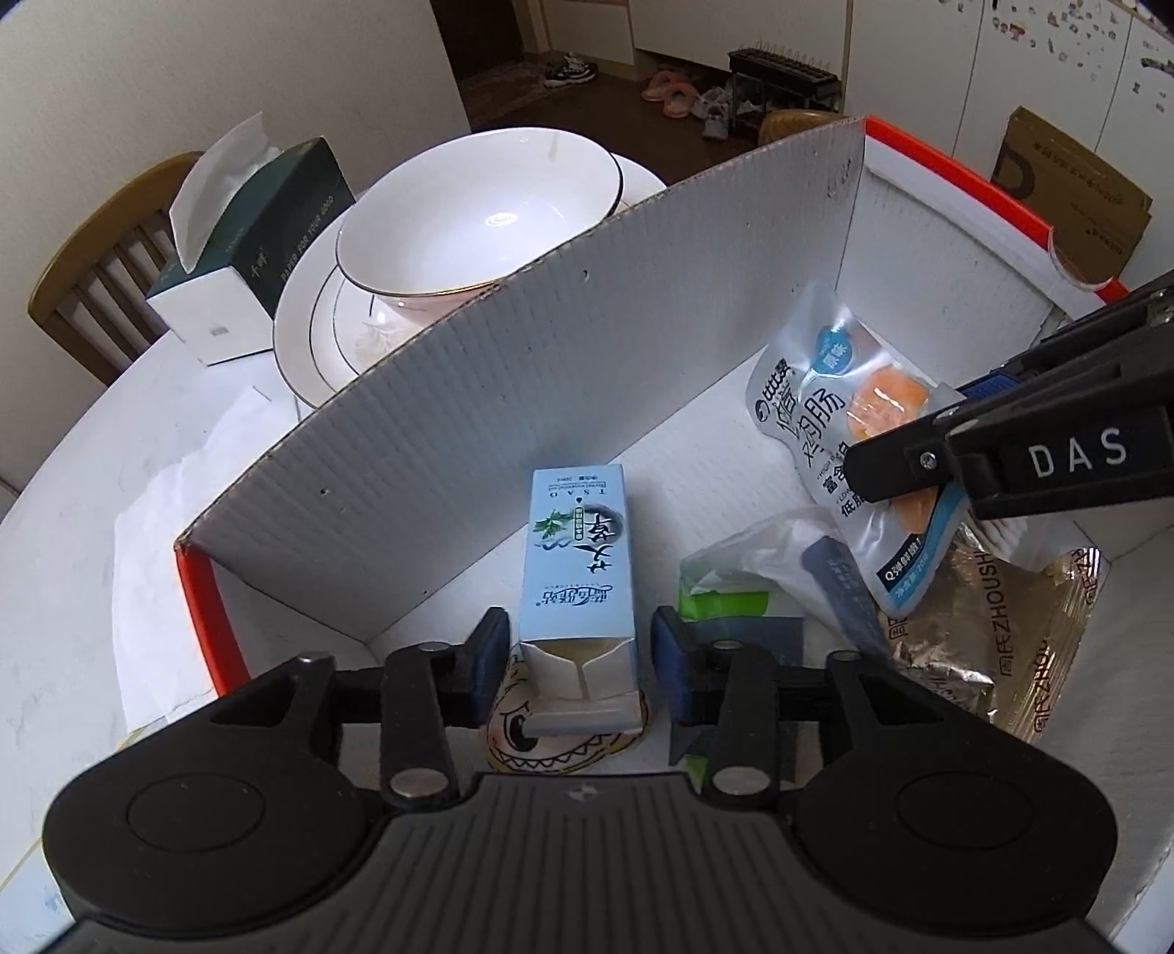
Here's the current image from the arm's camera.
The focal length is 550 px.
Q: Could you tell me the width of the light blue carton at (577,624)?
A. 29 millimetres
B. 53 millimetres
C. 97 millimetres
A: A
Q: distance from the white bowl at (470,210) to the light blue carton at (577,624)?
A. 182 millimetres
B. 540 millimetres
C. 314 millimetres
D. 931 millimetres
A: A
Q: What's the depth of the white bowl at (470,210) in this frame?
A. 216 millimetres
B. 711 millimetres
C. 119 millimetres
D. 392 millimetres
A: A
